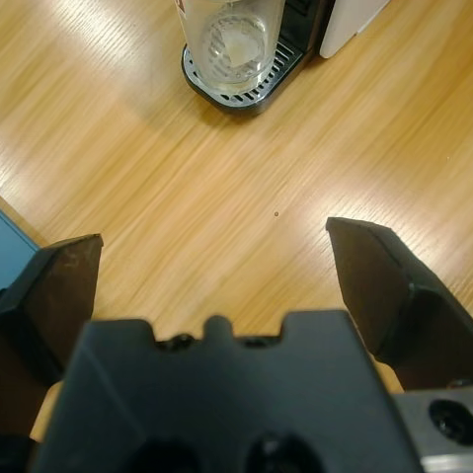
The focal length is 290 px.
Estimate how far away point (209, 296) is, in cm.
24.5
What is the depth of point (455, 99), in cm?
24.4
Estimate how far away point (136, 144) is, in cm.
26.5
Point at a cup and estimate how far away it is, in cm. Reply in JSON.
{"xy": [232, 34], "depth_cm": 17.3}
